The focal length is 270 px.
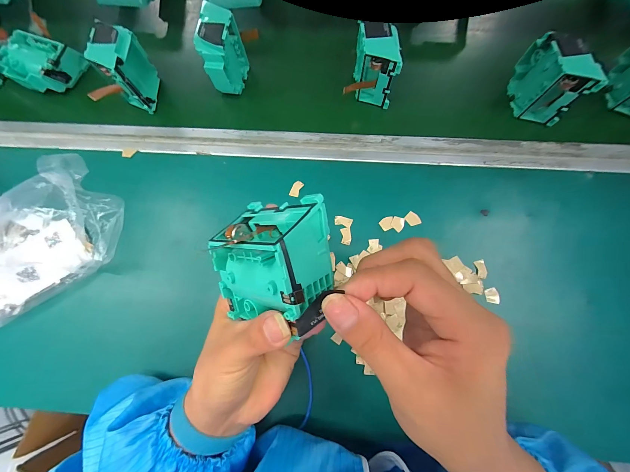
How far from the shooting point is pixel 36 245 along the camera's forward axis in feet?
1.007

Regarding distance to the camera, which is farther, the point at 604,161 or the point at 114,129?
the point at 114,129

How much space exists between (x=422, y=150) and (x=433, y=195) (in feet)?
0.197

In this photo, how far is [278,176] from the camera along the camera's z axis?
33.2 cm

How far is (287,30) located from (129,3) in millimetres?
227

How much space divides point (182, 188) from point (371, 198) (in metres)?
0.235

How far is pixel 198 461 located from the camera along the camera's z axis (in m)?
0.188

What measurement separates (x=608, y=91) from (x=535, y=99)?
4.95 inches

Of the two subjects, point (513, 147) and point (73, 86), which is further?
point (73, 86)

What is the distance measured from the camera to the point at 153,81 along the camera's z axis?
371mm

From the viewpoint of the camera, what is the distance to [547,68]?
295 millimetres

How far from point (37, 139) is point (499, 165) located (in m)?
0.589

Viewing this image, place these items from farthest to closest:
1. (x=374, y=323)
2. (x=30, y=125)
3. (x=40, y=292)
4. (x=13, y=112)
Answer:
(x=13, y=112) → (x=30, y=125) → (x=40, y=292) → (x=374, y=323)

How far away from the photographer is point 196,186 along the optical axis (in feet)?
1.115

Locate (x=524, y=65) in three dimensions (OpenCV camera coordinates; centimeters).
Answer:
(25.7, -20.9, 33.2)

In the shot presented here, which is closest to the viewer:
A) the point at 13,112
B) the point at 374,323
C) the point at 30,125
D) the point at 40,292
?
the point at 374,323

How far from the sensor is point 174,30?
0.409 m

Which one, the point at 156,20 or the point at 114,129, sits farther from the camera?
the point at 156,20

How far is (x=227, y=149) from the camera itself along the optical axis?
1.121 ft

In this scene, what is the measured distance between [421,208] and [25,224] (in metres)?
0.465

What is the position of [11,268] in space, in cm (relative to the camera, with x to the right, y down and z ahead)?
(-33.3, 3.6, 29.7)

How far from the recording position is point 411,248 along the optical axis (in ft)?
0.477

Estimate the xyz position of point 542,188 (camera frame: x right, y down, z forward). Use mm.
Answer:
(268, -56, 319)
